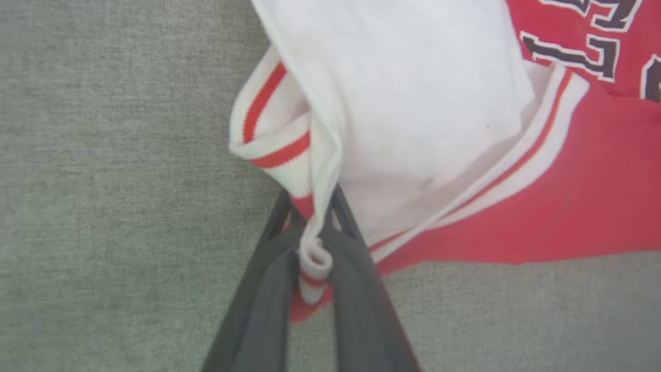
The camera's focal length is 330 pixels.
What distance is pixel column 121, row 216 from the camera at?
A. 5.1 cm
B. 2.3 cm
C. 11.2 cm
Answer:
C
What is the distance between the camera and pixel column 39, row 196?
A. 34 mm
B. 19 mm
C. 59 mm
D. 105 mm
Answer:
D
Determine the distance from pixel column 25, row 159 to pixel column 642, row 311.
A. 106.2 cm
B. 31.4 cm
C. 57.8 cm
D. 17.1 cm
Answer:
B
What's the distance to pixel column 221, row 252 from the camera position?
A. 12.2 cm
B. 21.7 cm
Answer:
A
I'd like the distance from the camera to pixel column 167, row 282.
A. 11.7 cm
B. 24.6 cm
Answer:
A
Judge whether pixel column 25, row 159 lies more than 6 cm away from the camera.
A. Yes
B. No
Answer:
A
